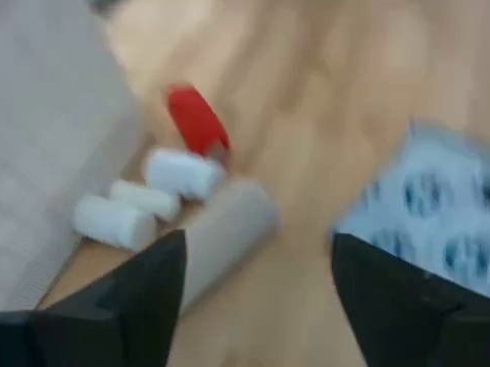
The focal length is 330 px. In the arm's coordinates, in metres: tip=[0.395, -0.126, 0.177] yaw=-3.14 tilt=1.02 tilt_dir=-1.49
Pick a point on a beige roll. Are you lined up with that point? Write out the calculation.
Beige roll: at (226, 240)
Going straight down, the gripper lands at: (274, 353)
Offset right in the image ~ -0.031 m
Offset up in the image ~ 0.079 m
Image right, in the arm's axes = (cos(yaw), sin(yaw)) = (cos(-3.14), sin(-3.14)) = (-1.000, -0.002)
Image up, in the arm's axes = (-sin(yaw), cos(yaw)) = (0.002, -1.000)
Move = offset right * image right + offset up * image up = -0.031 * (-1.000, -0.002) + 0.079 * (0.002, -1.000) = (0.031, -0.079) m
New position = tip + move = (0.395, -0.126) + (0.031, -0.079) = (0.426, -0.205) m
Distance to move = sqrt(0.031**2 + (-0.079)**2) = 0.085 m
Lined up (within 0.02 m)? 0.085 >= 0.02, so no
